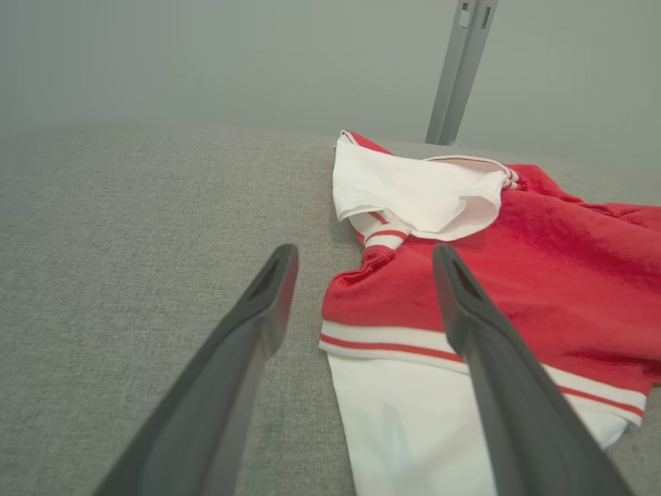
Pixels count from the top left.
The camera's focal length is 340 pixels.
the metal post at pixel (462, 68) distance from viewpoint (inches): 23.8
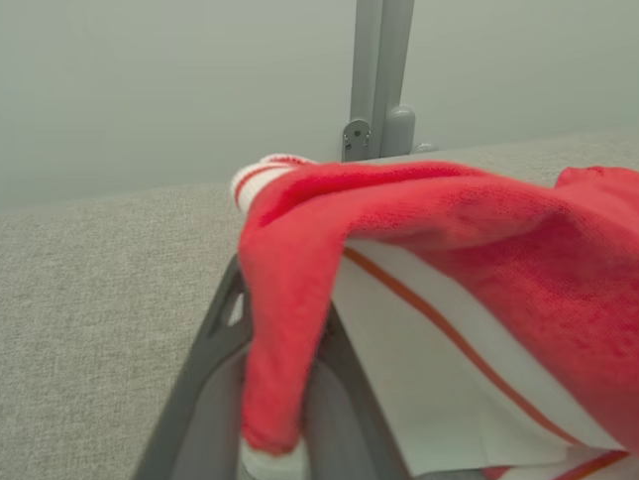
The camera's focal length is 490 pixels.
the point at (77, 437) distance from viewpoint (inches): 6.1
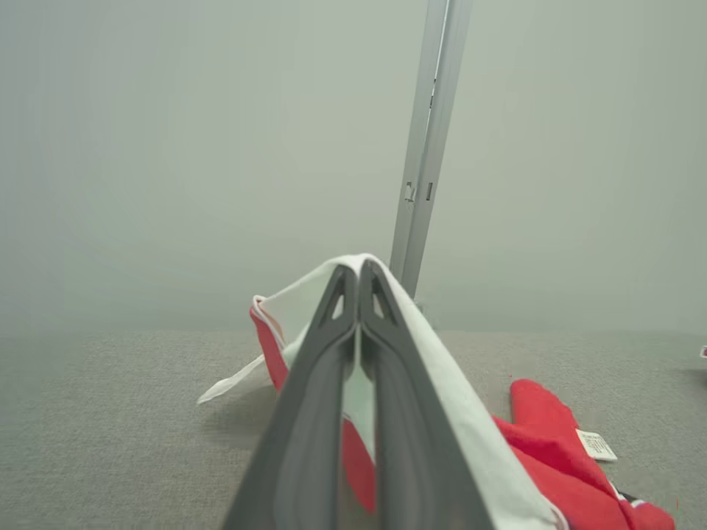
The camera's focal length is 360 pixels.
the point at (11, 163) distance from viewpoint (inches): 18.7
